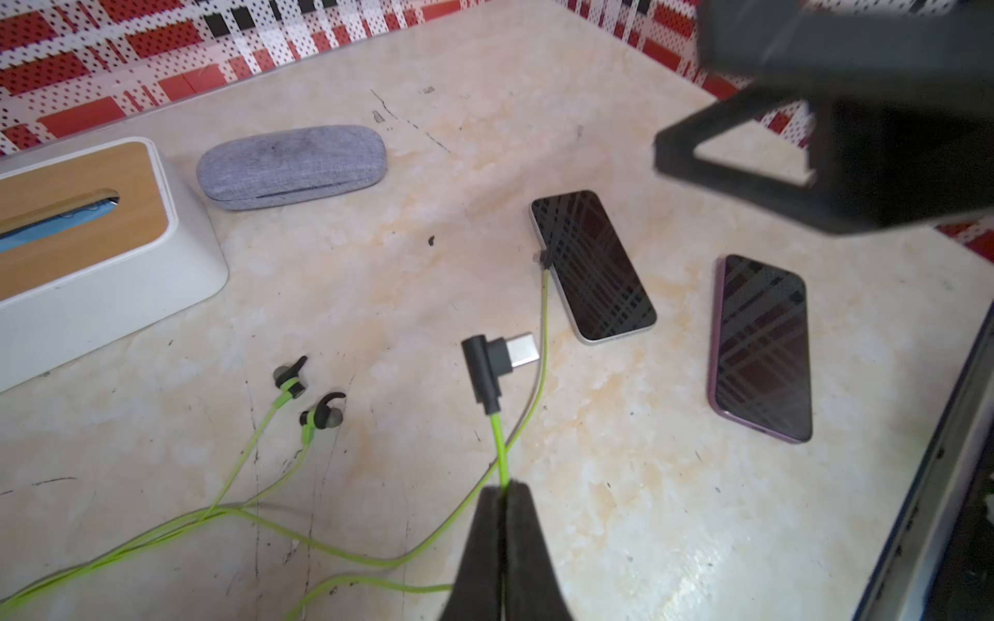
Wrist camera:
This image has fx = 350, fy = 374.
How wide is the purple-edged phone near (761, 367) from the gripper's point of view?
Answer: 0.080 m.
